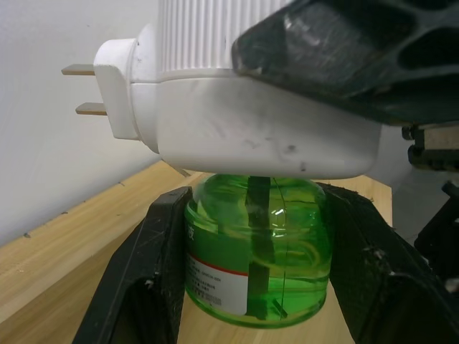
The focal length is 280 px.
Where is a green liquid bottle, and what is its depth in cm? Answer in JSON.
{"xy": [259, 248], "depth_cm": 6.6}
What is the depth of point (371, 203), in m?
0.08
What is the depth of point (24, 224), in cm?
22.5
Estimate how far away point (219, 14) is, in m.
0.05
